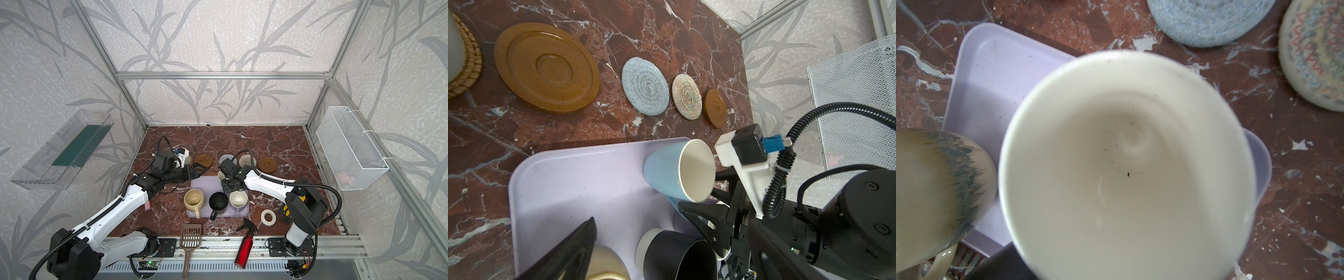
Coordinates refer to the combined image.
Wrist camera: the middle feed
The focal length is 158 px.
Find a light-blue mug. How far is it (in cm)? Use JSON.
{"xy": [661, 170], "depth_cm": 23.0}
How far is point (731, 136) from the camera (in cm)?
16.7
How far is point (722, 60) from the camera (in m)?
0.548
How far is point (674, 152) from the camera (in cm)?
22.0
